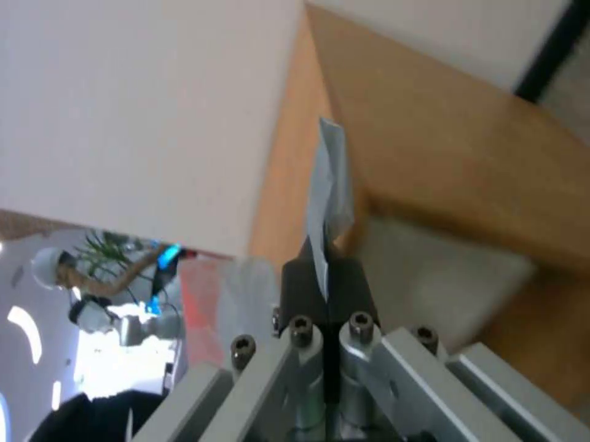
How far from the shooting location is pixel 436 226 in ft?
0.69

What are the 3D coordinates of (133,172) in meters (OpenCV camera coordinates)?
(-0.298, -0.067, 0.543)

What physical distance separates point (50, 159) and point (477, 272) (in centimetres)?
65.0

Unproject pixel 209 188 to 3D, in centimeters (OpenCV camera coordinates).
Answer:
(-16.5, -4.8, 57.2)

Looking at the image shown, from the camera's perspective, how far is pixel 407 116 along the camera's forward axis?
28.6 centimetres

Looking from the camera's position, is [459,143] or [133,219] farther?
[133,219]

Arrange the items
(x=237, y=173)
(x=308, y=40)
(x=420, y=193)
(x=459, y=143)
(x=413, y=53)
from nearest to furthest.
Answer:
(x=420, y=193) < (x=459, y=143) < (x=308, y=40) < (x=413, y=53) < (x=237, y=173)

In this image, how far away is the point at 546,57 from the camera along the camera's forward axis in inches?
19.05

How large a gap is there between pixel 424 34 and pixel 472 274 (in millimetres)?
337

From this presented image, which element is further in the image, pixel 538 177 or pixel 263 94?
pixel 263 94

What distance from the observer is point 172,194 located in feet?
1.88

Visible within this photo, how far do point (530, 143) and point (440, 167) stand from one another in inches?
8.70

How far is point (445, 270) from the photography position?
23.3 centimetres

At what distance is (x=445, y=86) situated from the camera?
0.40 metres

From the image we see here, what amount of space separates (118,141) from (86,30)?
0.443ft

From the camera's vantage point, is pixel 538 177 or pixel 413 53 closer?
pixel 538 177

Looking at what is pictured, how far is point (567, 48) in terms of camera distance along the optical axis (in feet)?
1.56

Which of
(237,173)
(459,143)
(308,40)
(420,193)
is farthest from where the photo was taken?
(237,173)

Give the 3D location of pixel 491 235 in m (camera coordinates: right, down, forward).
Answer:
(0.148, 0.008, 0.223)

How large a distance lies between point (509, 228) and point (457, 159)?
0.06m

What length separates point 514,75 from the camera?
501 mm

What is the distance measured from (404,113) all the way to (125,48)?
40.5 centimetres

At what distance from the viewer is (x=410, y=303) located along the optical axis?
24.7 centimetres
